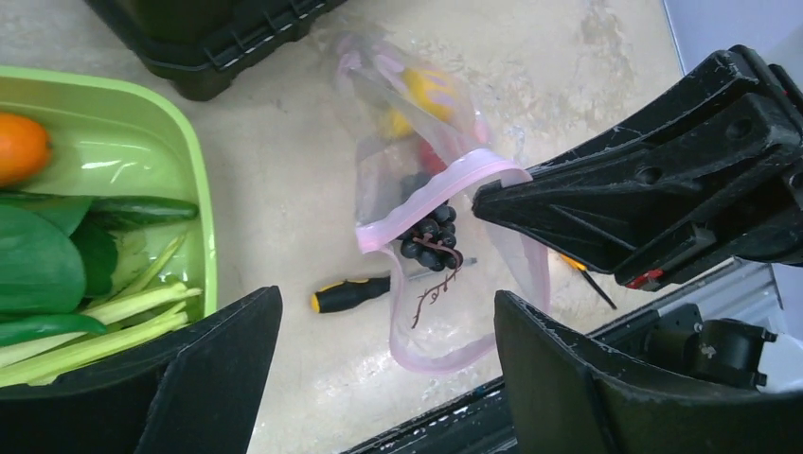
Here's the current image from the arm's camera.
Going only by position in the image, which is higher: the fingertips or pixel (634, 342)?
The fingertips.
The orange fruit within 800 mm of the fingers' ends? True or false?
True.
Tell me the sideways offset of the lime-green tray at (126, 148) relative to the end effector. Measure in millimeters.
254 mm to the left.
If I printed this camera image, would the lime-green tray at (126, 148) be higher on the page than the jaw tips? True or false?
True.
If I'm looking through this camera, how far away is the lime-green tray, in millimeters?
~377 mm.
